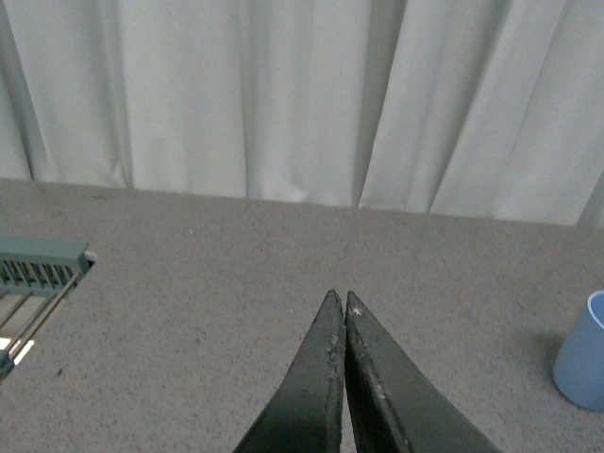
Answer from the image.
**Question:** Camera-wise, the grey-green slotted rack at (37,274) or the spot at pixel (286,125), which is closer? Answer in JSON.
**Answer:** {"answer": "grey-green slotted rack at (37,274)"}

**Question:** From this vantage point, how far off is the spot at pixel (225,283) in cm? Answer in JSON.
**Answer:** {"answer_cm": 49.2}

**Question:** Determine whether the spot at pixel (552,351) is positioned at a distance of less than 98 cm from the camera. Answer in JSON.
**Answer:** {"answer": true}

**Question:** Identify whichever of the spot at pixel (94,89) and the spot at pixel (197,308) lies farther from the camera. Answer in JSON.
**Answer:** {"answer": "spot at pixel (94,89)"}

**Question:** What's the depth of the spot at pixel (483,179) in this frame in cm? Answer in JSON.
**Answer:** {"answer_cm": 62.7}

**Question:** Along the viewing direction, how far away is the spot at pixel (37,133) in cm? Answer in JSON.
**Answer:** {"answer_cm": 65.2}

